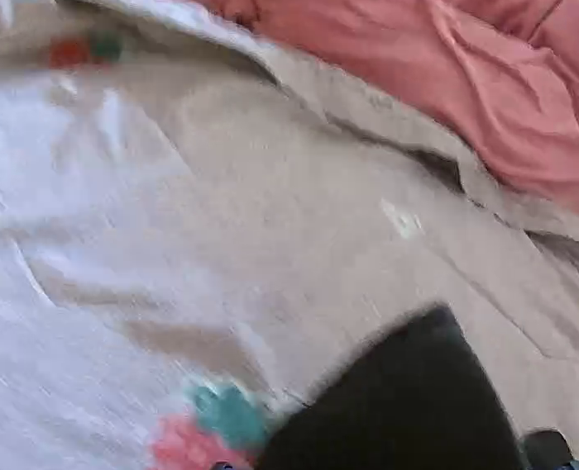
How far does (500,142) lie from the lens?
44.4cm

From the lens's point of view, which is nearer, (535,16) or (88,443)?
(88,443)

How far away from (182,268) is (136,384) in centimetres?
6.4

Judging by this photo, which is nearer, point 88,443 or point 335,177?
point 88,443

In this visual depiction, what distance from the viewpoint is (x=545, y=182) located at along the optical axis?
0.450 metres

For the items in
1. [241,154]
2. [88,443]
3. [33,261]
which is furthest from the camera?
[241,154]

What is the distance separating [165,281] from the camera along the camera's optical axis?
212mm

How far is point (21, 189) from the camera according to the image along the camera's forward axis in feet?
0.710

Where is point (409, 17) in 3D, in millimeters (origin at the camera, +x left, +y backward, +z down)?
(-110, -481, -227)

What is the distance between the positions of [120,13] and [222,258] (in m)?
0.219

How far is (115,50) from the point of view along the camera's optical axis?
0.347m

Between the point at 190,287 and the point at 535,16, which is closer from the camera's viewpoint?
the point at 190,287

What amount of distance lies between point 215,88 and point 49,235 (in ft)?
0.576

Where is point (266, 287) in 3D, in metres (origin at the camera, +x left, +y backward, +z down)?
(0.010, -0.234, 0.024)

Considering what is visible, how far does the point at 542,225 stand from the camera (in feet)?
1.418

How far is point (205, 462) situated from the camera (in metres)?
0.156

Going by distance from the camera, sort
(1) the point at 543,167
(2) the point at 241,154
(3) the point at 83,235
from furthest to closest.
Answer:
(1) the point at 543,167, (2) the point at 241,154, (3) the point at 83,235

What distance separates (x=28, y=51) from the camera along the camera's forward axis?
0.300 meters

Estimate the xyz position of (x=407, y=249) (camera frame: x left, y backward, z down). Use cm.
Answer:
(-7.4, -31.5, 0.8)

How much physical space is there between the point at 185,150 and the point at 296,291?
113mm

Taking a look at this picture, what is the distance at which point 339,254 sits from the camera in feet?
0.910

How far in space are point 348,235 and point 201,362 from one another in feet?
0.453

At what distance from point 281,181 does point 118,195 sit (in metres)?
0.105
